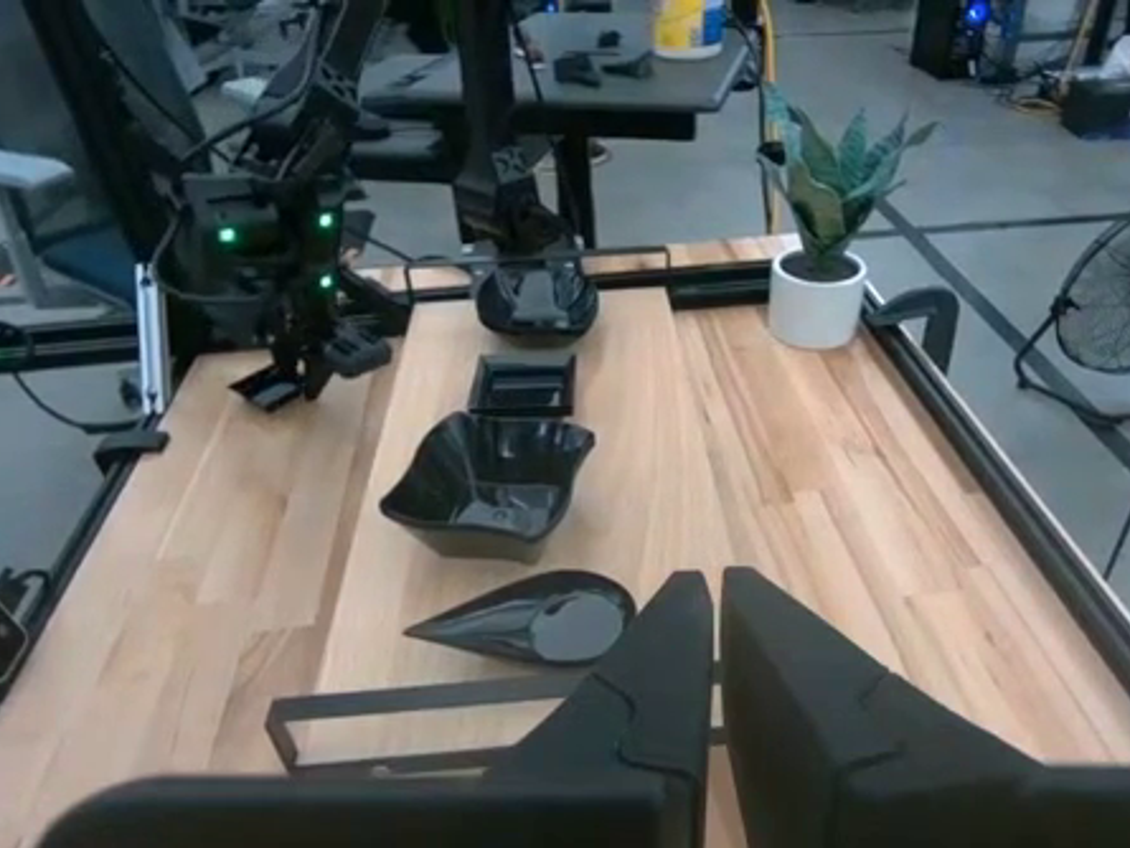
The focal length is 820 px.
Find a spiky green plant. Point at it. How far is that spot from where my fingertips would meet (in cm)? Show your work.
Where the fingertips would meet: pixel (716, 602), depth ≈ 10.9 cm
Spiky green plant: pixel (834, 181), depth ≈ 74.6 cm
Ahead = object depth - fingertip depth = 74.6 - 10.9 = 63.7 cm
Right of the fingertips ≈ 16.9 cm
Down from the fingertips ≈ -27.5 cm
Total distance = √(ahead² + right² + down²) = √(63.7² + 16.9² + (-27.5)²) = 71.4 cm
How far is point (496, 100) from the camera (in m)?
0.74
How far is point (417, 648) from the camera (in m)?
0.37
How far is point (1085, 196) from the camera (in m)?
3.36
